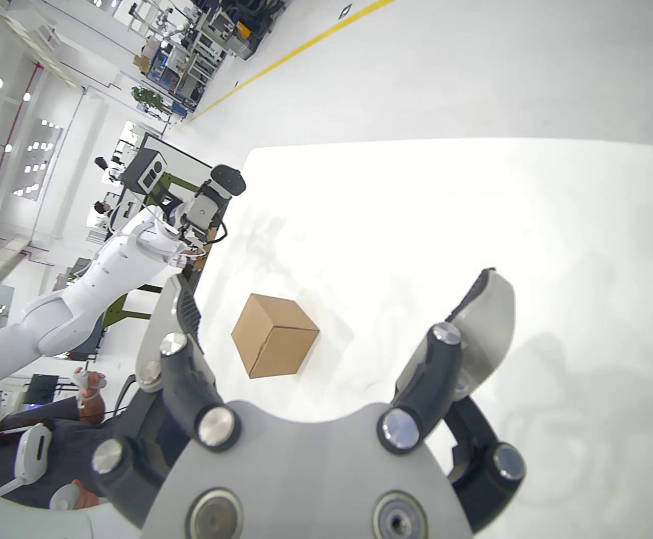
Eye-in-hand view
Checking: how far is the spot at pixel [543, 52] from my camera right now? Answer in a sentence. From where the picture was taken, the spot at pixel [543, 52] is about 76.9 cm away.
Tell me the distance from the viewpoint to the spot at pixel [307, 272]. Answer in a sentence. The depth at the spot at pixel [307, 272] is 40.6 cm.
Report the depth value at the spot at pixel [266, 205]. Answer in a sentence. The depth at the spot at pixel [266, 205] is 57.3 cm.
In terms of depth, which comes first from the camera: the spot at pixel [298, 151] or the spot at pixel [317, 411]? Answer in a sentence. Comparing the spot at pixel [298, 151] with the spot at pixel [317, 411], the nearer to the camera is the spot at pixel [317, 411].
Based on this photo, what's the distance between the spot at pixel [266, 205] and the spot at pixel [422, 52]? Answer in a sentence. The estimated distance from the spot at pixel [422, 52] to the spot at pixel [266, 205] is 136.0 cm.
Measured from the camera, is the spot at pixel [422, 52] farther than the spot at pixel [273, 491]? yes
